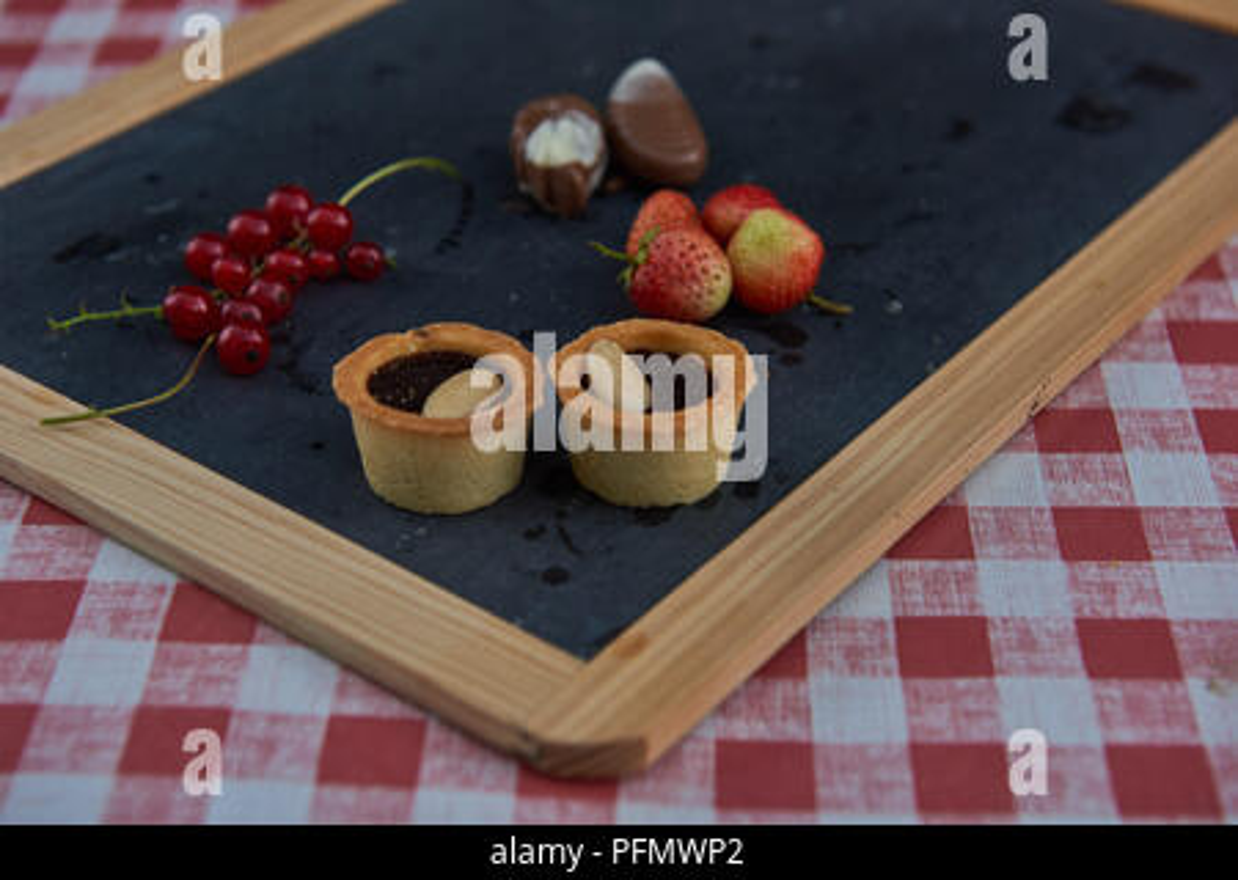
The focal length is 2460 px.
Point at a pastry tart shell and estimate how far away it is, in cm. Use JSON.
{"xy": [433, 441], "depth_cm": 47.2}
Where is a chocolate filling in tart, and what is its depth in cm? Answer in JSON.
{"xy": [416, 378], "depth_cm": 48.9}
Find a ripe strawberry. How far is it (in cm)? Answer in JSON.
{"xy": [774, 259], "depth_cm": 52.9}
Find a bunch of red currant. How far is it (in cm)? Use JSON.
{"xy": [254, 279], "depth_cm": 54.3}
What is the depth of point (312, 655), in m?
0.462
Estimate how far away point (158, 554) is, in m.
0.479
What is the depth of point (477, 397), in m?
0.481
